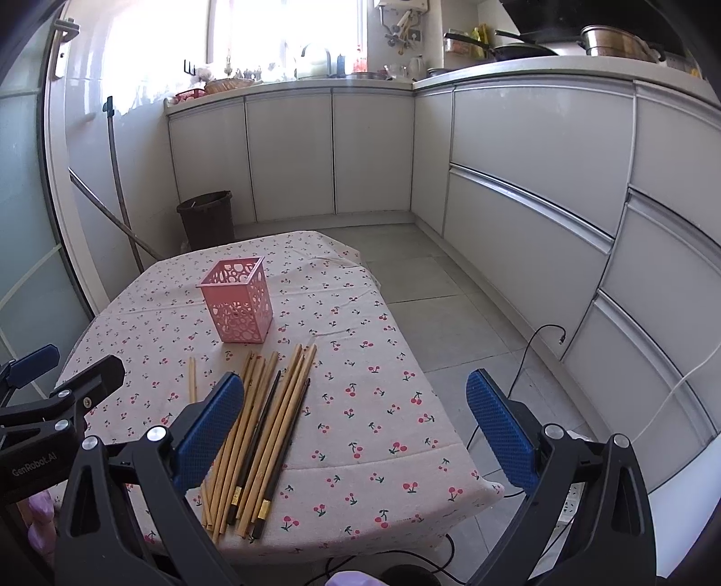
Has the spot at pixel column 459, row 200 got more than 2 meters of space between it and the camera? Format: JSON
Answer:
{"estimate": false}
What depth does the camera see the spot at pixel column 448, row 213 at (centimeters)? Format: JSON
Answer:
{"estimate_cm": 104.3}
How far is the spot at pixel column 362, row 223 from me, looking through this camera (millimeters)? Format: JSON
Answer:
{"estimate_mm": 1439}
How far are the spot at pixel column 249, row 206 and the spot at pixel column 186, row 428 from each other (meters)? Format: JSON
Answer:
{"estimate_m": 1.374}
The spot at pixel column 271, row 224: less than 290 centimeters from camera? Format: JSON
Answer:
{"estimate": true}
